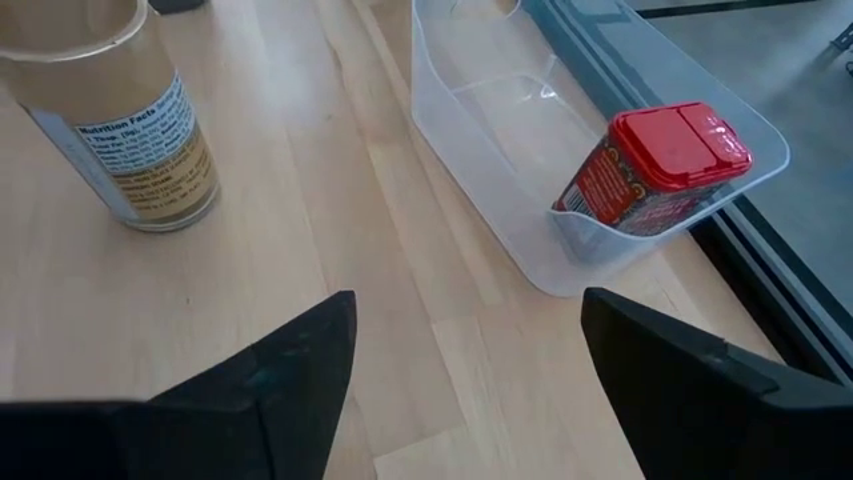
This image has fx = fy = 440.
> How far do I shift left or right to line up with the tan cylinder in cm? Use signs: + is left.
13.2
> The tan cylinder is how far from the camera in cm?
16.7
